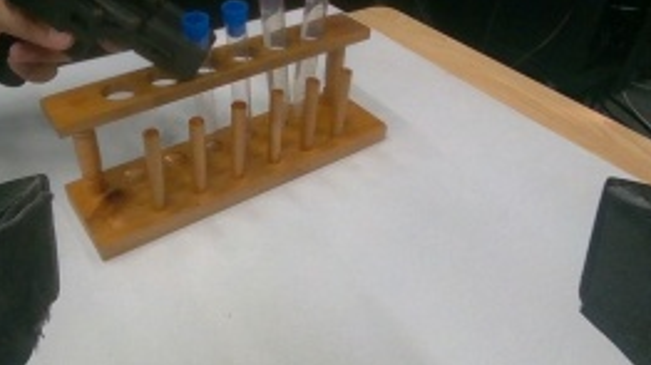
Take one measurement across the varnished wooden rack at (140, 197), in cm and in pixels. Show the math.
True size ≈ 19.7 cm
Opposite edges: (82, 175), (349, 95)
Size in the image = √((349 − 82)² + (175 − 95)²) = 279 px
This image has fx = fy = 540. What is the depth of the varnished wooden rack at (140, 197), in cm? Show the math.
Depth = focal length × true size ÷ size in the image = 540 × 19.7 ÷ 279 = 38.1 cm
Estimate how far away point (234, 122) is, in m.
0.348
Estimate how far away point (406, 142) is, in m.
0.439
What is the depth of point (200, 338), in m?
0.294
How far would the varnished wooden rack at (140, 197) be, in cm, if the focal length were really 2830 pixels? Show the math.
Depth = focal length × true size ÷ size in the image = 2830 × 19.7 ÷ 279 = 199.8 cm
